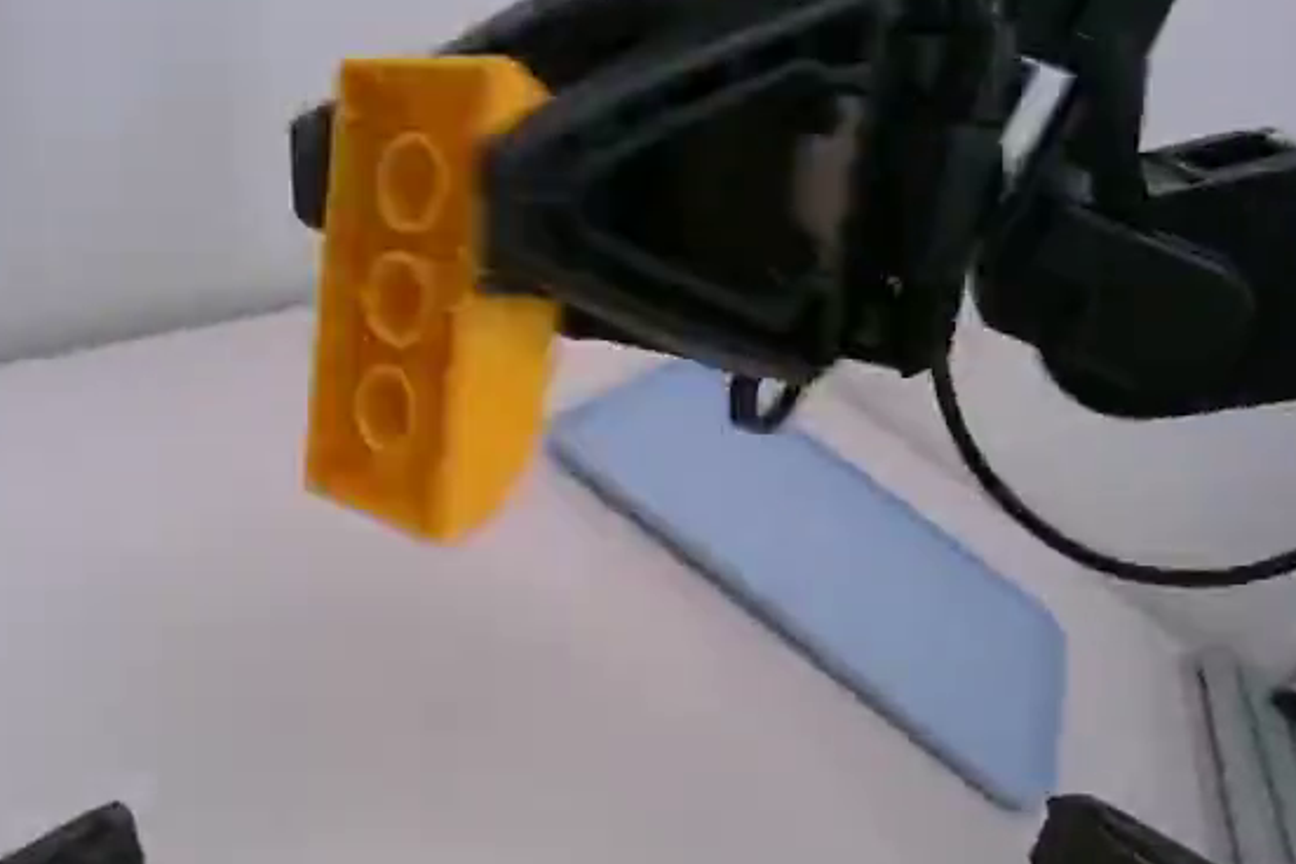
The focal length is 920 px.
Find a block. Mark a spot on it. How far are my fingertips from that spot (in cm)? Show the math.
Where the fingertips would meet: pixel (595, 851), depth ≈ 9.5 cm
Block: pixel (388, 299), depth ≈ 11.8 cm
Forward = object depth − fingertip depth = 11.8 − 9.5 = 2.3 cm
Right of the fingertips ≈ -2.7 cm
Down from the fingertips ≈ -6.3 cm
Straight-line distance = √(forward² + right² + down²) = √(2.3² + (-2.7)² + (-6.3)²) = 7.2 cm
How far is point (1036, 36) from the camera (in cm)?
21.3
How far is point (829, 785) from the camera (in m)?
0.471
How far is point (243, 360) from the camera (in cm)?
52.1
